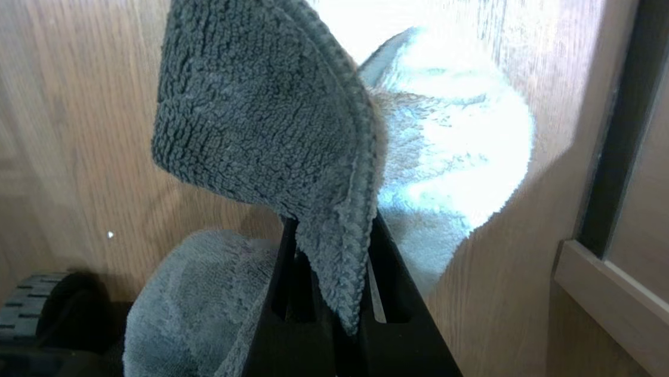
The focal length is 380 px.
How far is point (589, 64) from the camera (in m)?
0.412
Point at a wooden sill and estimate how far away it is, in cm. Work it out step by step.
Position in the image: (610, 299)
Edges: (610, 335), (652, 292)
Size in pixels = sqrt((652 - 610)**2 + (335 - 292)**2) = 60 px
Real size ~ 6.7 cm
Distance = focal length * real size / size in pixels = 380 * 6.7 / 60 = 42.4 cm
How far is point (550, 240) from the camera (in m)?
0.502
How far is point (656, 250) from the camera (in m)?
0.390
